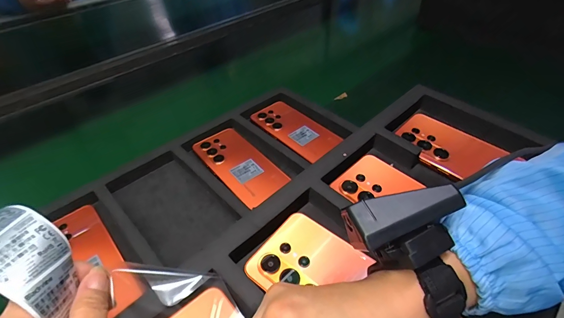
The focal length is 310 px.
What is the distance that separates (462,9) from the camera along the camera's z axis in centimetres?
82.9

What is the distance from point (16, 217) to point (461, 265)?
27.5cm

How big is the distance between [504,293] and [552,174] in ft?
0.276

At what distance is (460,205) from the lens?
0.195 metres

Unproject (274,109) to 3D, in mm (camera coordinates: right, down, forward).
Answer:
(-13, -90, 570)

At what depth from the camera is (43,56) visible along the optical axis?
3.345 ft

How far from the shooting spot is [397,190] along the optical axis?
0.323 m

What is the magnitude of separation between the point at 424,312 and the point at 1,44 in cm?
122.4

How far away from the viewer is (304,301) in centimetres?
17.9

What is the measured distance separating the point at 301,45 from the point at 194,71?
0.698 m

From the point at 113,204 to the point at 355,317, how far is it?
1.133ft

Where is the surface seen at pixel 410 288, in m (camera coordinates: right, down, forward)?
(0.076, 0.077, 0.187)

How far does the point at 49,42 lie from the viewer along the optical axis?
102.4 cm

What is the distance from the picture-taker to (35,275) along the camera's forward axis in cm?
17.7

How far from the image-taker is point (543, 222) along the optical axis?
200 millimetres

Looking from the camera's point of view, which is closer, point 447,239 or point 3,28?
point 447,239

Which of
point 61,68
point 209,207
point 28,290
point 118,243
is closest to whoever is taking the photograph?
point 28,290

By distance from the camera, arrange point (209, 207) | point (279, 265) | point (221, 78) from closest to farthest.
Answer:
point (279, 265) → point (209, 207) → point (221, 78)

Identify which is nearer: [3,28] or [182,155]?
[182,155]

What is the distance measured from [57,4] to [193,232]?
1028 mm

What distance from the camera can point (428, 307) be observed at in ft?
0.593

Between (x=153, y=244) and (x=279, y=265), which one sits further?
(x=153, y=244)

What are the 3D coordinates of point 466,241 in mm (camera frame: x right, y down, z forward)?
(116, 52, 198)
